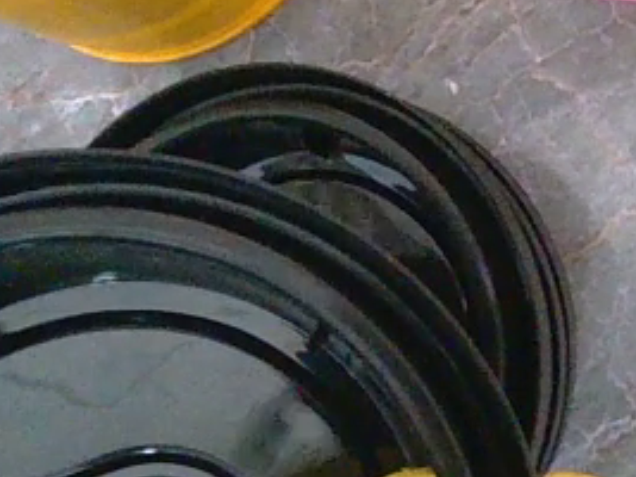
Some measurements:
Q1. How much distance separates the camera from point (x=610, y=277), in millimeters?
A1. Approx. 174 millimeters.

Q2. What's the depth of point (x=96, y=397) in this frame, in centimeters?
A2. Approx. 11.2 centimeters.

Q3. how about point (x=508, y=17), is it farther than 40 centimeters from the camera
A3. No.

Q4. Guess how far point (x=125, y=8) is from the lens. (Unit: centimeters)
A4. Approx. 17.8 centimeters.

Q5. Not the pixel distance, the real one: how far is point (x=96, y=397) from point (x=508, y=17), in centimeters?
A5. Approx. 11.2 centimeters.

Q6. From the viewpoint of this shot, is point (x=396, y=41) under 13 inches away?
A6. Yes.

